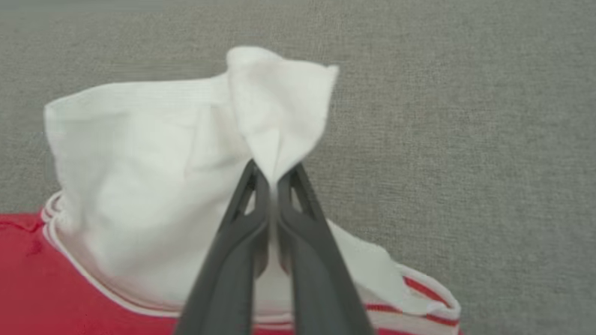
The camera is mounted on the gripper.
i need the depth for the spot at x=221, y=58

~9.2 in

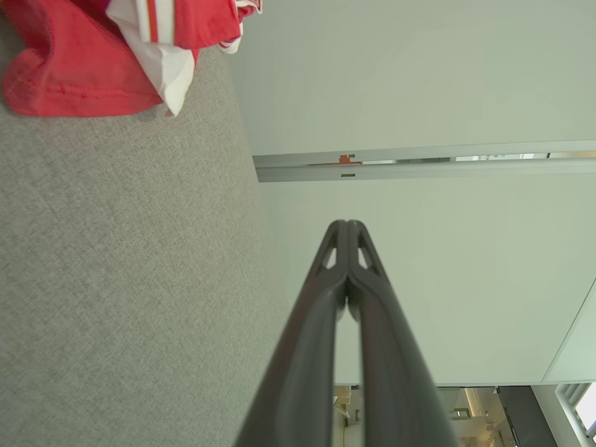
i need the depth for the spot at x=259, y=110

~27.4 in

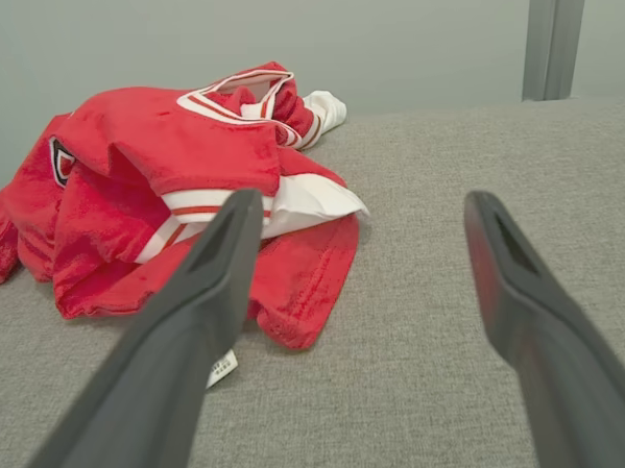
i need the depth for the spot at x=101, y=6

~28.4 in

